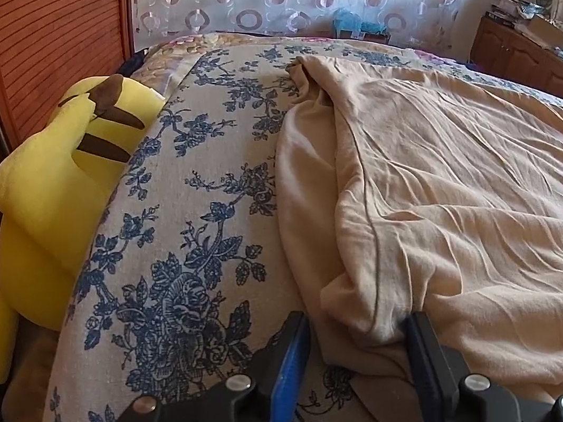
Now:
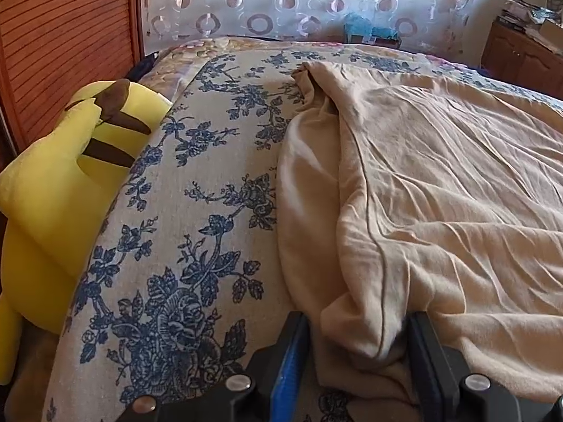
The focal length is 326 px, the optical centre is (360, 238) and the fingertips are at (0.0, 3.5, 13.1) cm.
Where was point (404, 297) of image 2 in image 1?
[402, 275]
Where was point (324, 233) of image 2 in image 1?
[323, 217]
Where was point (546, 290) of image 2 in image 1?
[536, 271]
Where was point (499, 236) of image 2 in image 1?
[490, 219]
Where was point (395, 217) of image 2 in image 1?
[391, 201]
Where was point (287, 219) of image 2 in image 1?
[287, 204]
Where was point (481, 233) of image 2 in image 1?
[473, 216]
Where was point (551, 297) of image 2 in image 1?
[541, 276]
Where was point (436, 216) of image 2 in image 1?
[430, 200]
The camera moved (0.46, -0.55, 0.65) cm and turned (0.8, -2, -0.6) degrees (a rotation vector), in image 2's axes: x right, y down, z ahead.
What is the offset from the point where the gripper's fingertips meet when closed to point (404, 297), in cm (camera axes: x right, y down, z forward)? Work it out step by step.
Match in image 1: (402, 275)
Lens distortion: small
Corrected for the turn = (402, 275) rotated by (-0.8, 2, 0.6) degrees = (413, 280)
Shift in y = 280 - 297 = -17 px
Pixels from centre = 280 - 238 = 42 px
Depth = (focal length · move down - pixels from centre · move ahead) / shift = (326 · (-0.55) - 42 · 0.65) / (-17) = (-179.3 - 27.3) / (-17) = -206.6 / (-17) = 12.2 cm
Right of the camera = (x - centre x) · depth / focal length = (404 - 360) · 12.2 / 326 = 1.6 cm
Down from the camera = (y - centre y) · depth / focal length = (297 - 238) · 12.2 / 326 = 2.2 cm
Offset = (right, down, depth) - fingertips = (1.6, 2.2, 12.2) - (0.0, 3.5, 13.1) = (1.6, -1.3, -0.9) cm
Between the fingers? maybe
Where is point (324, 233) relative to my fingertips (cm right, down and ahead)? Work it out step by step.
Match in image 1: (323, 217)
Lens distortion: small
Corrected for the turn = (323, 217) rotated by (-0.8, 2, 0.6) degrees = (335, 221)
Shift in y = 221 - 233 = -12 px
Pixels from centre = 221 - 238 = -17 px
Depth = (focal length · move down - pixels from centre · move ahead) / shift = (326 · (-0.55) - (-17) · 0.65) / (-12) = (-179.3 - (-11.05)) / (-12) = -168.25 / (-12) = 14.0 cm
Right of the camera = (x - centre x) · depth / focal length = (324 - 360) · 14.0 / 326 = -1.5 cm
Down from the camera = (y - centre y) · depth / focal length = (233 - 238) · 14.0 / 326 = -0.2 cm
Offset = (right, down, depth) - fingertips = (-1.5, -0.2, 14.0) - (0.0, 3.5, 13.1) = (-1.5, -3.7, 0.9) cm
Between the fingers? no
